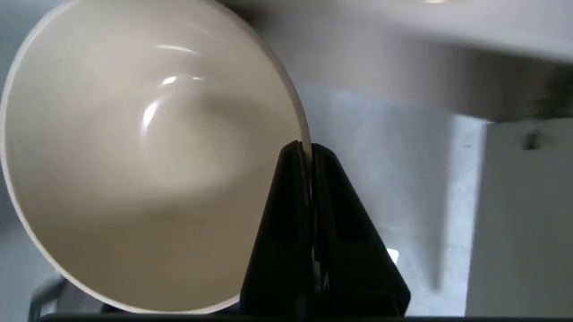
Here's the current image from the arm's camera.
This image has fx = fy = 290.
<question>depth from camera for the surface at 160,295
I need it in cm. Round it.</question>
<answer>Roughly 15 cm.</answer>
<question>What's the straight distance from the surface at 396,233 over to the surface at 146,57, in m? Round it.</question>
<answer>Roughly 0.57 m.</answer>
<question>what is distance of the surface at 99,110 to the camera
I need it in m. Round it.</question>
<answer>Roughly 0.17 m.</answer>
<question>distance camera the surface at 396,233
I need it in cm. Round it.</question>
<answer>Roughly 60 cm.</answer>
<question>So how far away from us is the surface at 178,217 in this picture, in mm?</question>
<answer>Roughly 186 mm.</answer>
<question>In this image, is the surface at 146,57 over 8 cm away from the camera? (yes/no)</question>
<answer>Yes.</answer>
